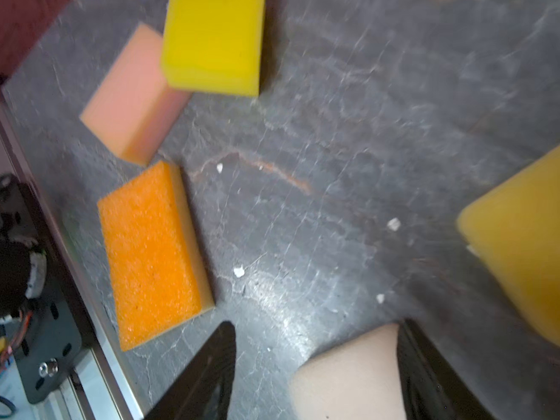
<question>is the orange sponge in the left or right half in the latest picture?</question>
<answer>left</answer>
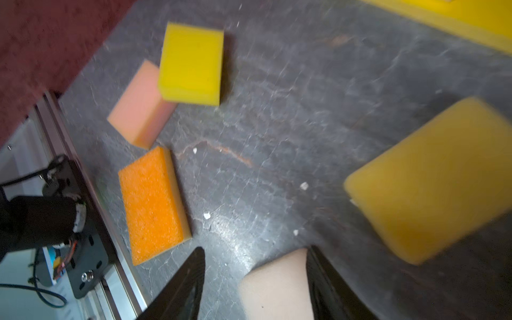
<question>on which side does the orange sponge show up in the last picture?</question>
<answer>left</answer>
